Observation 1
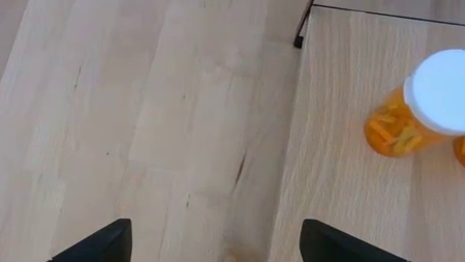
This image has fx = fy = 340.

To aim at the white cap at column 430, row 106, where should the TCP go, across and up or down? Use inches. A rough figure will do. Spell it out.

right: five inches, up: one inch

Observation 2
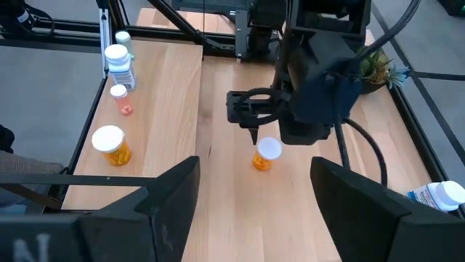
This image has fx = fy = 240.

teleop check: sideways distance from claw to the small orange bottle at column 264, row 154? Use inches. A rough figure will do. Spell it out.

right: two inches

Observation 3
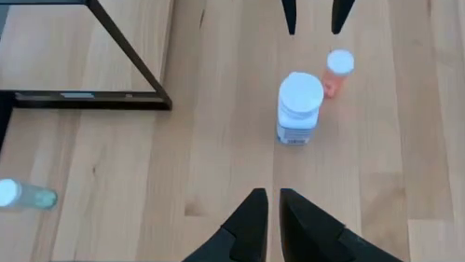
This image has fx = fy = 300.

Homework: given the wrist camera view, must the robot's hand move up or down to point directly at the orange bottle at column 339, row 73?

up

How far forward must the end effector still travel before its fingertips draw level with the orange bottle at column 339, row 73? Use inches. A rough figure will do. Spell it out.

eight inches

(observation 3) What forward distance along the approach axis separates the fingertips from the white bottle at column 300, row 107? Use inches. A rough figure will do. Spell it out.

seven inches

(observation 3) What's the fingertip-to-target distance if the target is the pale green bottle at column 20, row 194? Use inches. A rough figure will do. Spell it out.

eleven inches

